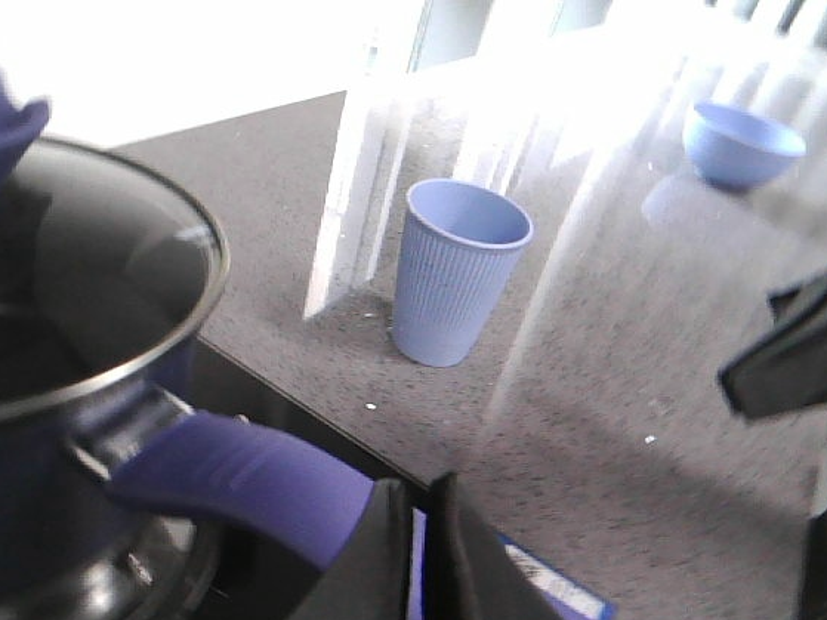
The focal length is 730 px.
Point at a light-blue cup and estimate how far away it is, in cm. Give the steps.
Pixel: (462, 295)
Endpoints: (450, 364), (473, 185)
Apparent size = sqrt((473 - 450)**2 + (364 - 185)**2) = 180 px
Actual size ~ 12.4 cm
Distance = focal length * actual size / apparent size = 730 * 12.4 / 180 = 50.3 cm
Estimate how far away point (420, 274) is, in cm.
46.3
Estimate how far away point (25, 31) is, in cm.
50.9
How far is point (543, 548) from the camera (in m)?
0.402
